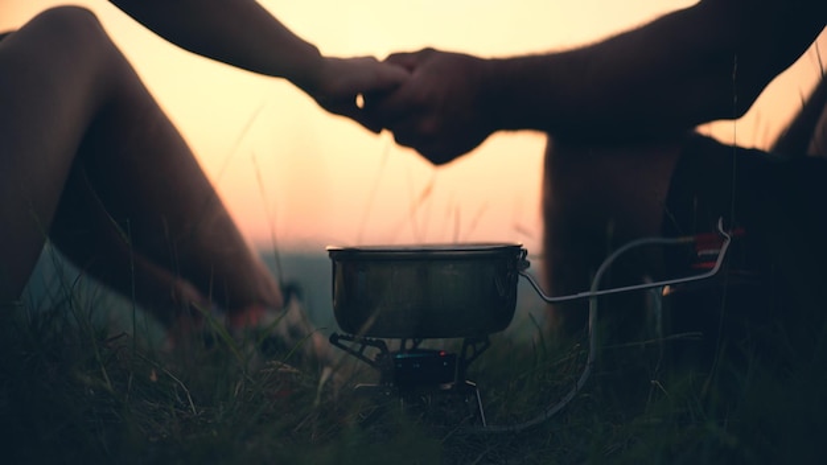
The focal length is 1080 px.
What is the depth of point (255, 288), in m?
1.182
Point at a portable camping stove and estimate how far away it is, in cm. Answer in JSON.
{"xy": [422, 377], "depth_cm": 85.4}
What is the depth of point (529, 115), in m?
1.074
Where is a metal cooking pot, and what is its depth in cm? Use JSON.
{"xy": [455, 287], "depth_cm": 82.5}
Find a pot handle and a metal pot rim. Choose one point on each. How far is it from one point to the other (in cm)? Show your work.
Pot handle: at (634, 287), depth ≈ 84.6 cm
Metal pot rim: at (424, 251), depth ≈ 81.6 cm
Gap across the image ≈ 16.7 cm
Depth gap = 84.6 - 81.6 = 3.0 cm
Distance = √(gap across the image² + depth gap²) = √(16.7² + 3.0²) = 17.0 cm
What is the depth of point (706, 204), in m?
0.965
